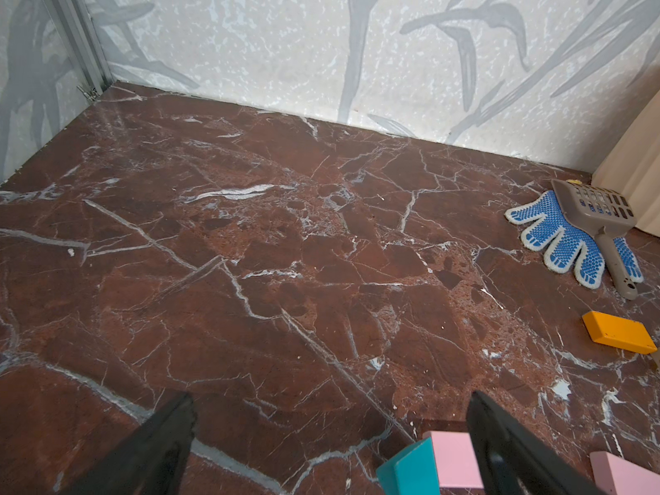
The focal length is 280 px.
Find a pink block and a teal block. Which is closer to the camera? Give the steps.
Pink block: pixel (621, 479), depth: about 20.2 cm
Teal block: pixel (408, 473), depth: about 16.6 cm
Comparison: 16.6 < 20.2
Closer: teal block
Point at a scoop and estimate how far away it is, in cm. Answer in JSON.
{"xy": [596, 209], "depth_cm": 39.0}
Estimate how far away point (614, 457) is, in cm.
21.0
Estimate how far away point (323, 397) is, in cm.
21.3
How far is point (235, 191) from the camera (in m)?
0.33
